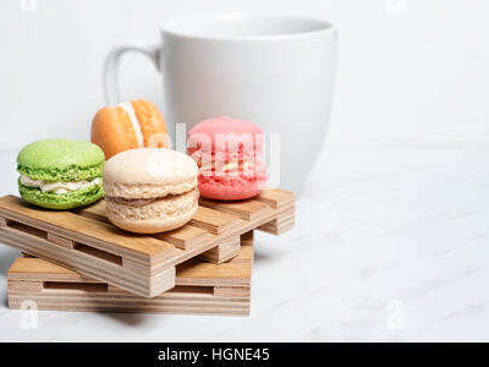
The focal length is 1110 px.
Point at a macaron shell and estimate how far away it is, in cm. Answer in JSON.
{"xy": [60, 198], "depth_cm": 52.3}
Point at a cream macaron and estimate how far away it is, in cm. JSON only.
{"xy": [150, 190], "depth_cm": 49.0}
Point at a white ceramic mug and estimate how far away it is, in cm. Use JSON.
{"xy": [248, 81], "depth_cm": 60.7}
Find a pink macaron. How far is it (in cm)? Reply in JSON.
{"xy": [227, 158], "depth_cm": 53.5}
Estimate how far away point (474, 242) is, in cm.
58.5
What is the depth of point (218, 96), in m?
0.61
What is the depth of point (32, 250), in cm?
52.3
